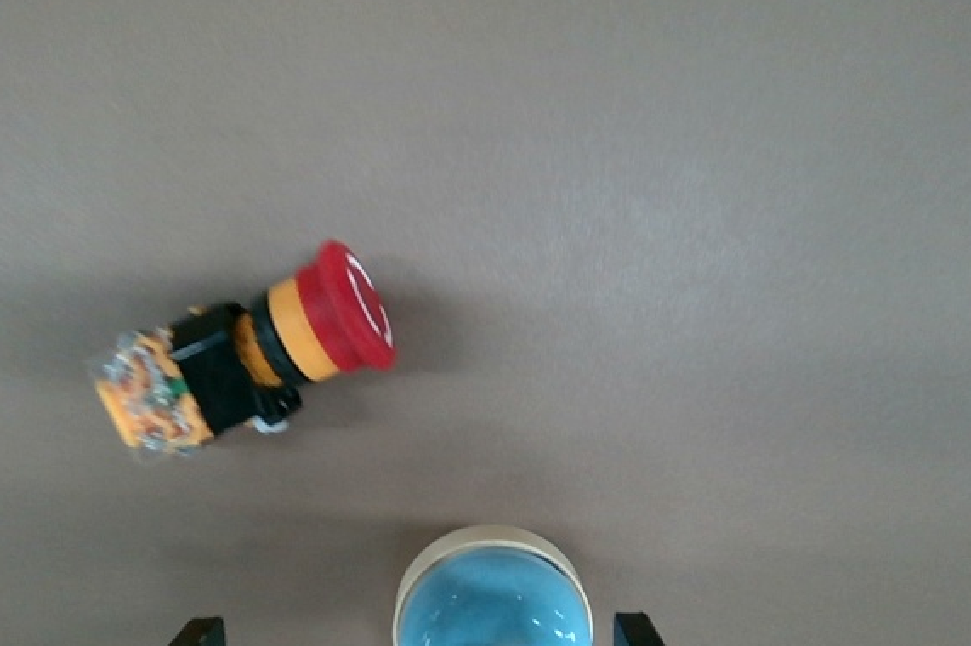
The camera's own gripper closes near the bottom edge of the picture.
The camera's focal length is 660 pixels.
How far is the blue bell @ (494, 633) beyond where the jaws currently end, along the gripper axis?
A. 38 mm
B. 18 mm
B. 18 mm
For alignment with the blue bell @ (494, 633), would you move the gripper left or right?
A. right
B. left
A. right
